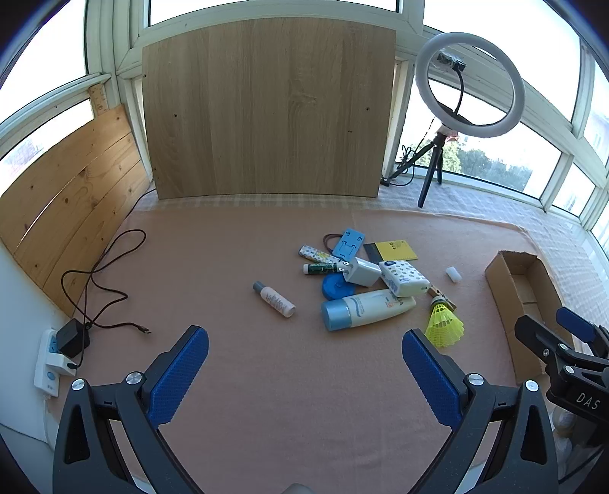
In the real scene, the spot at pixel (x=427, y=353) and the spot at pixel (x=414, y=383) are separated by 26.7 centimeters, point to point.
The 3D distance between the spot at pixel (x=405, y=444) and the spot at pixel (x=227, y=84) comes to 64.6 centimeters.
The range from the camera to the spot at pixel (x=427, y=353) is 8.2 centimeters.
The distance between the camera and the spot at pixel (x=121, y=224) comes out to 47.9 centimeters.
Seen from the camera, of the spot at pixel (x=227, y=84) and the spot at pixel (x=405, y=444) the further one is the spot at pixel (x=227, y=84).
